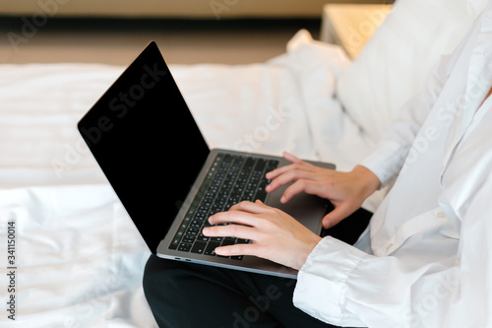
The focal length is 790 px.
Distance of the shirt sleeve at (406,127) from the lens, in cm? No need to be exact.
Estimated at 119 cm.
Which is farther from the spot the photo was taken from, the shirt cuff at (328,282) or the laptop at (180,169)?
It would be the laptop.
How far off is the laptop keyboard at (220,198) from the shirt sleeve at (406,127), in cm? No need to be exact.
Close to 30 cm.
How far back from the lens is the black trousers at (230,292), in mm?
Roughly 1026 mm.
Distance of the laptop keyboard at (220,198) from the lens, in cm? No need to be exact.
Maybe 116 cm.
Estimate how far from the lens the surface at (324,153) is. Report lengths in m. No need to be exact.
The surface at (324,153) sits about 1.35 m away.
